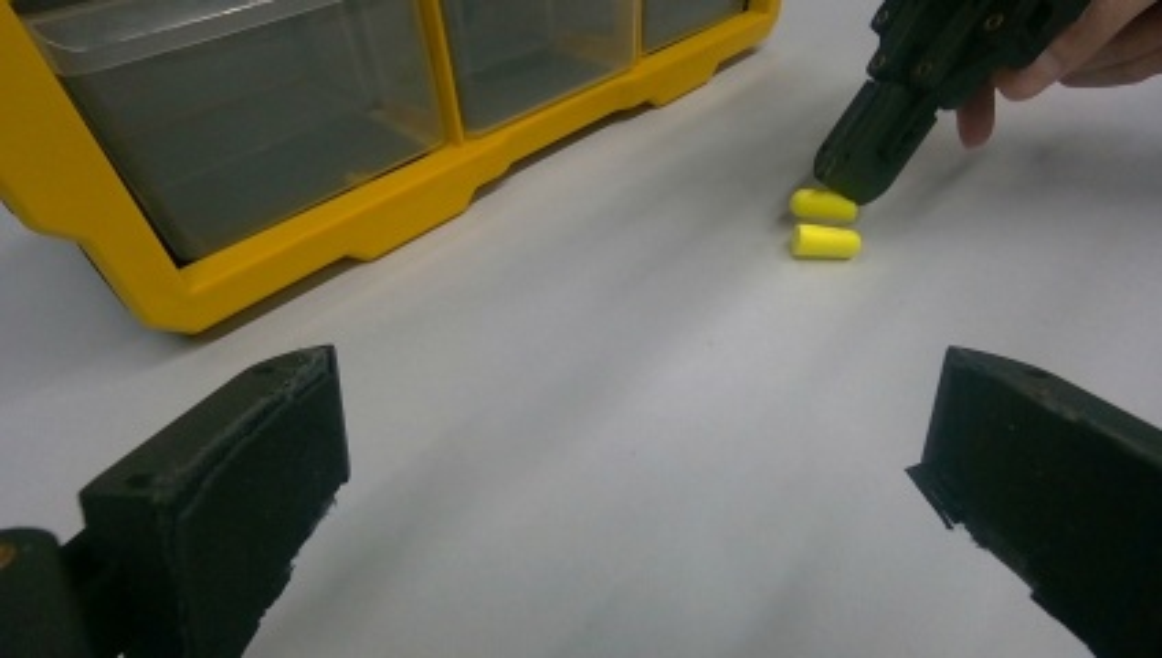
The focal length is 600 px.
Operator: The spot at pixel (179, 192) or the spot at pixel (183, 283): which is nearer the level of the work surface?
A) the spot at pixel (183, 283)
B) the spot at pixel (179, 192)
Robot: A) the spot at pixel (183, 283)
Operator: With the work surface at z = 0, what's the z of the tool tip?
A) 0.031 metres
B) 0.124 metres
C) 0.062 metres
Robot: C) 0.062 metres
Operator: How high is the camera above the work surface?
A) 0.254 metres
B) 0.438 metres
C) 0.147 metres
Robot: C) 0.147 metres
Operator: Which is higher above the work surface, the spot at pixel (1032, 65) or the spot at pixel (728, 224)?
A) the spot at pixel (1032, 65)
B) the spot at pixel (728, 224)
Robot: A) the spot at pixel (1032, 65)
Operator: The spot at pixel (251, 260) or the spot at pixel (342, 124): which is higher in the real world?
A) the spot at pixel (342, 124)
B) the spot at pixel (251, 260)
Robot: A) the spot at pixel (342, 124)
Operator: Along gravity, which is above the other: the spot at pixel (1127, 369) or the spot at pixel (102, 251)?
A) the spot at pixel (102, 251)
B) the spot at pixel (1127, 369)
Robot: A) the spot at pixel (102, 251)
